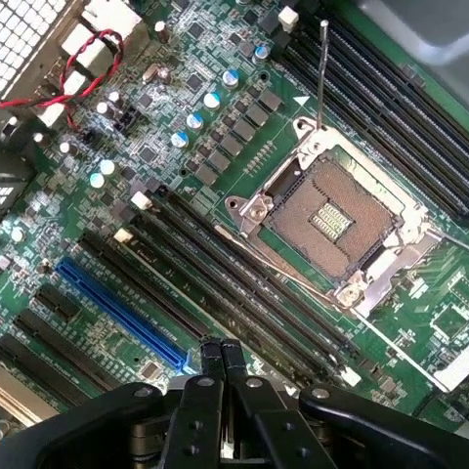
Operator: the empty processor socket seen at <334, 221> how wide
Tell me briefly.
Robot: I'd estimate 5.7 centimeters.
